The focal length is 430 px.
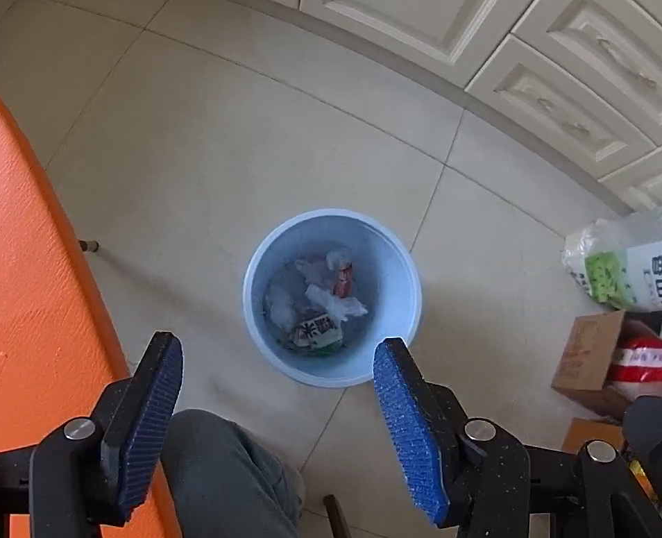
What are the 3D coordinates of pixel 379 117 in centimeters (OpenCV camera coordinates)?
(11.0, -32.3, 91.3)

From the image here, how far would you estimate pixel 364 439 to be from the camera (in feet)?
2.695

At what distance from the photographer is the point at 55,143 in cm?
78.8

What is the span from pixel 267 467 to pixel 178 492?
0.118m

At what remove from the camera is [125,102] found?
32.55 inches

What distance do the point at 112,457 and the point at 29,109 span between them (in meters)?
1.034

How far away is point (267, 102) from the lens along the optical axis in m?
0.877

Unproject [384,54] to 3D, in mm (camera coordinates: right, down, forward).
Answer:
(127, -468, 891)

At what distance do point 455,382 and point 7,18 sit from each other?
142.1 centimetres

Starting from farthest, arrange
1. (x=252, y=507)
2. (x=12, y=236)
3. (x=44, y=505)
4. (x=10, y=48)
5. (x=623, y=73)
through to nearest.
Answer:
1. (x=10, y=48)
2. (x=623, y=73)
3. (x=252, y=507)
4. (x=12, y=236)
5. (x=44, y=505)

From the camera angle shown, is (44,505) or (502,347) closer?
(44,505)

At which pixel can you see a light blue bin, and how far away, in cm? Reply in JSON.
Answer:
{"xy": [403, 299], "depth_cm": 64.0}

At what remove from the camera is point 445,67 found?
0.827m

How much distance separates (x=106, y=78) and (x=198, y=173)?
331 millimetres

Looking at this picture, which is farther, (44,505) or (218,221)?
(218,221)

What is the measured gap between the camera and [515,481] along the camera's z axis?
0.230 ft

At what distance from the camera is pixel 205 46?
0.873 metres

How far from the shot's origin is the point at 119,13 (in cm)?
85.0
